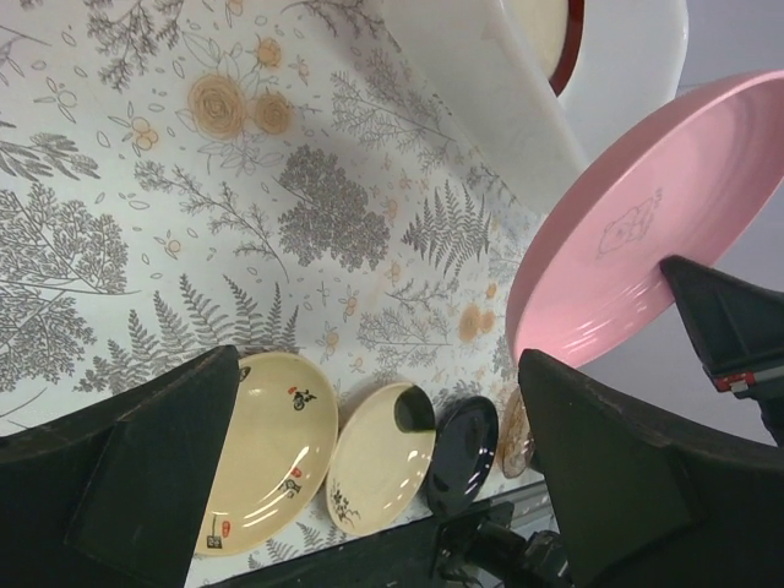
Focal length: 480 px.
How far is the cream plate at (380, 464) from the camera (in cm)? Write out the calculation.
Real size ≈ 15.1 cm
Edge pixels: (356, 535), (407, 382)
Apparent size = √((407 − 356)² + (535 − 382)²) = 161 px
Distance = focal length × real size / apparent size = 480 × 15.1 / 161 = 45.0 cm
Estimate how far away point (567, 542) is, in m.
0.11
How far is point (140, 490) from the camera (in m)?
0.09
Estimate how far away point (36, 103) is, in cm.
23.7
